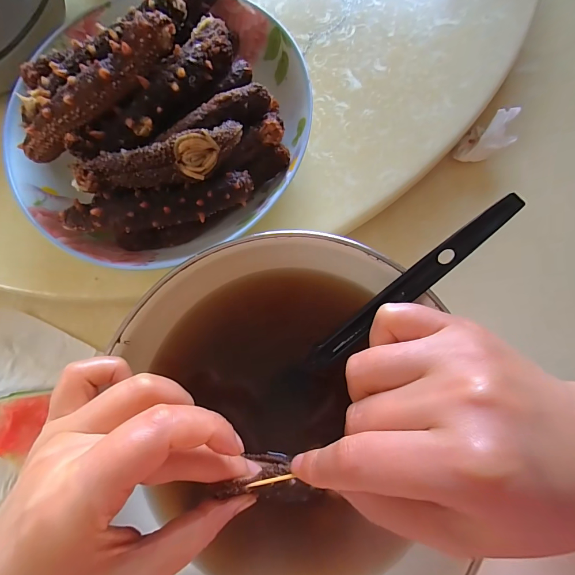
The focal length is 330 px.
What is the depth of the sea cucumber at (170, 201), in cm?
19.3
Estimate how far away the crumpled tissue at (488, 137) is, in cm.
25.2
